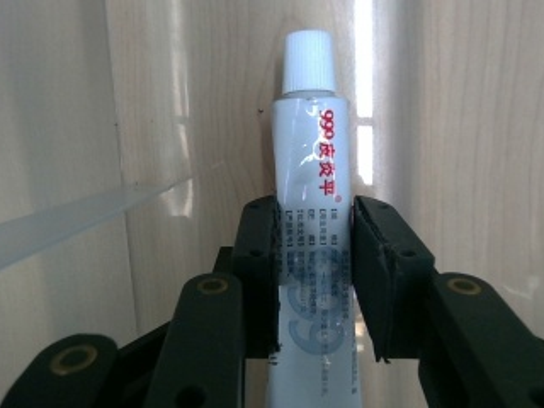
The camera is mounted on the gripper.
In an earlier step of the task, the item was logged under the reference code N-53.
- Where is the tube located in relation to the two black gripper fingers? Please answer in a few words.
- Between the two fingers
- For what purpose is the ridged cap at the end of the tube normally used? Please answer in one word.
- Sealing
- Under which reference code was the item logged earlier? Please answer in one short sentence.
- The item was logged under the reference code N-53.
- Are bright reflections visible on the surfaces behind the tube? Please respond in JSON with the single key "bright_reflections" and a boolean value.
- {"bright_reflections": true}
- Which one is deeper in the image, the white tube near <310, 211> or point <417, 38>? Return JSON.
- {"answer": "point <417, 38>"}
